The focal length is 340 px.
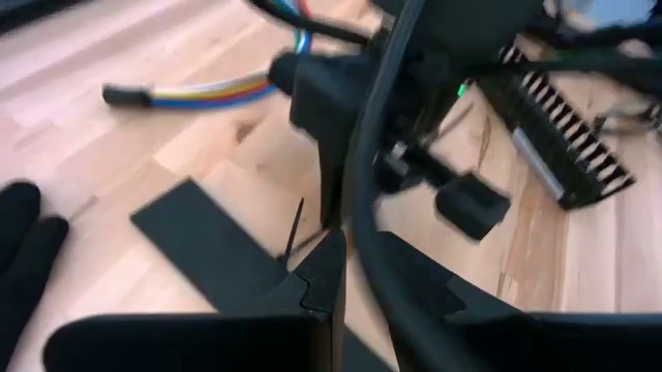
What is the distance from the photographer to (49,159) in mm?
250

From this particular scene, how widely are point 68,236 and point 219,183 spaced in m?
0.105

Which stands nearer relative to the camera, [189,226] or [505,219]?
[189,226]

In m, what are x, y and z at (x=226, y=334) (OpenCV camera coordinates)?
(-0.011, 0.015, 0.035)

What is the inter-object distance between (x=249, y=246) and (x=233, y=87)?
16.2 centimetres

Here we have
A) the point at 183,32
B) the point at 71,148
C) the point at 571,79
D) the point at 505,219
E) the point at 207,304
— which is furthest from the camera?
the point at 571,79

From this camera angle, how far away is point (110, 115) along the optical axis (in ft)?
0.924

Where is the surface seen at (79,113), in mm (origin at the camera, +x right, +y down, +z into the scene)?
(-212, -64, 276)

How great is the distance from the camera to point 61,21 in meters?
0.325

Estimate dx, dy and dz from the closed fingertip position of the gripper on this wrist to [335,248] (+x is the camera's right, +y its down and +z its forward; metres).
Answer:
(-0.010, -0.003, -0.020)

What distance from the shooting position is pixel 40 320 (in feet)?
0.645

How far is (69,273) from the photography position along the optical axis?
21.3 cm

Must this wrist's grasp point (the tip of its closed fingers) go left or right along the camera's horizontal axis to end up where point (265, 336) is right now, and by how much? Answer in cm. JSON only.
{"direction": "left", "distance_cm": 1.7}

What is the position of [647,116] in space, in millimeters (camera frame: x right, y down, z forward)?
(450, -105, 477)

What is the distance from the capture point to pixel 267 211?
0.880 feet

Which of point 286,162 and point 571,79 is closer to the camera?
point 286,162

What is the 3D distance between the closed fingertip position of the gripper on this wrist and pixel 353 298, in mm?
151

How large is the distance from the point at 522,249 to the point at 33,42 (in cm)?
48.6

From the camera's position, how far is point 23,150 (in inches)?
9.78

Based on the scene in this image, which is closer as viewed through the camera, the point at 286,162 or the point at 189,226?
the point at 189,226

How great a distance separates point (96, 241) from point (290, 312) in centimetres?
22.9

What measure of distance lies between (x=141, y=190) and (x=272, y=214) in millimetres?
100

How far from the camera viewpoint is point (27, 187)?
0.227 metres

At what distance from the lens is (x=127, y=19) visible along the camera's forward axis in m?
0.348

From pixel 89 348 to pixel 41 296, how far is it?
0.232 meters

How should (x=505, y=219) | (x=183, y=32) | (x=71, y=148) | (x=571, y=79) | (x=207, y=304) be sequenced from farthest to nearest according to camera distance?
(x=571, y=79), (x=183, y=32), (x=505, y=219), (x=71, y=148), (x=207, y=304)

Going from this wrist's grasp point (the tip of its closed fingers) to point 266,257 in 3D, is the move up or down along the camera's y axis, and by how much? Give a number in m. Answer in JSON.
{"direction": "down", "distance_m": 0.031}
